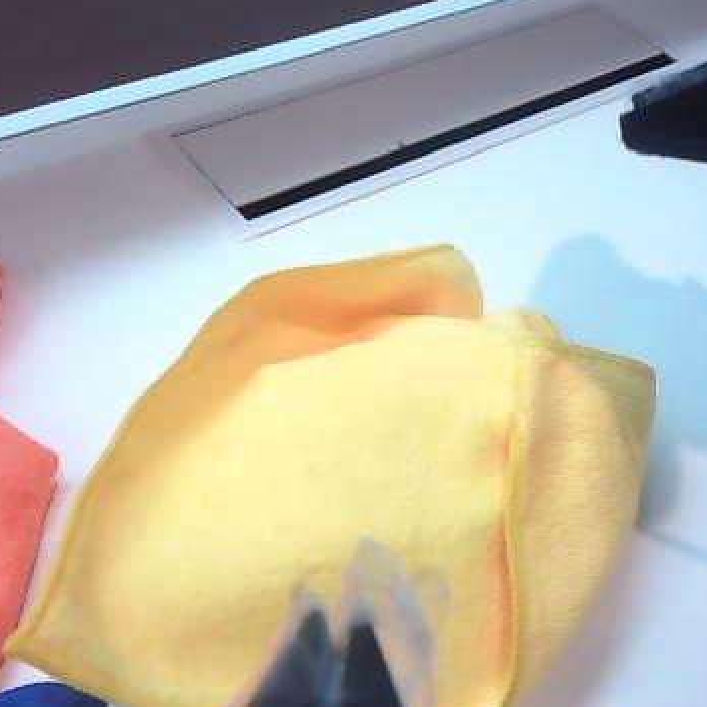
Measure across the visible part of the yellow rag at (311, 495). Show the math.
Actual span: about 17.1 cm
Endpoints: (139, 398), (563, 637)
Span in the image = sqrt((563 - 139)^2 + (637 - 398)^2) = 487 px
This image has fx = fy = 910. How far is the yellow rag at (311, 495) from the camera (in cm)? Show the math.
Depth = focal length * actual span / span in the image = 910 * 17.1 / 487 = 32.0 cm
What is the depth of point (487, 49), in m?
0.678
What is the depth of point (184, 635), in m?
0.290
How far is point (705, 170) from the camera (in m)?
0.596
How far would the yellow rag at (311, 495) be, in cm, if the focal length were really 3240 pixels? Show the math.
Depth = focal length * actual span / span in the image = 3240 * 17.1 / 487 = 113.8 cm
